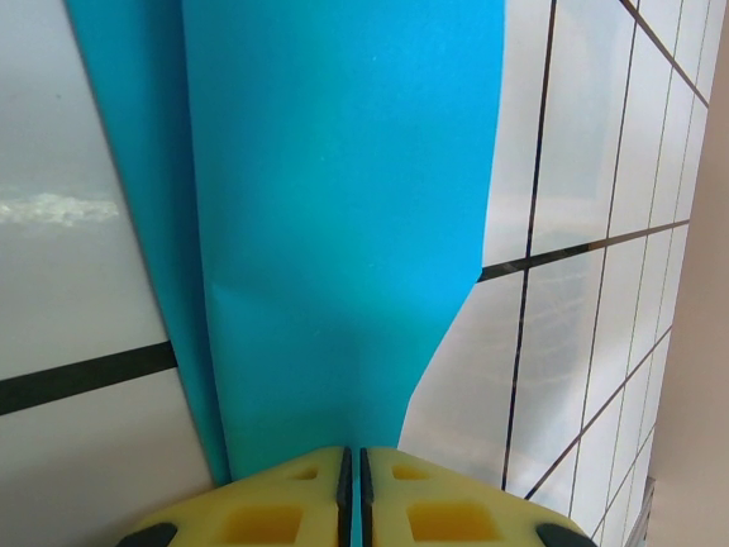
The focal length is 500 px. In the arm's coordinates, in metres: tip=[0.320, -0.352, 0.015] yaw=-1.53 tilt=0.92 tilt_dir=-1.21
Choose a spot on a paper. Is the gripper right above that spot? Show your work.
Paper: at (339, 209)
Going straight down, the gripper lands at: (324, 454)
Offset right in the image: about -0.002 m
Offset up in the image: about 0.048 m
Image right, in the arm's axes = (cos(yaw), sin(yaw)) = (cos(-1.53), sin(-1.53)) = (0.041, -0.999)
Image up, in the arm's axes = (-sin(yaw), cos(yaw)) = (0.999, 0.041)
Move = offset right * image right + offset up * image up = -0.002 * (0.041, -0.999) + 0.048 * (0.999, 0.041) = (0.048, 0.004) m
Target = tip + move = (0.320, -0.352) + (0.048, 0.004) = (0.368, -0.348) m
Distance to move = sqrt(0.048^2 + 0.004^2) = 0.048 m
Lined up (within 0.02 m)? 0.048 >= 0.02, so no
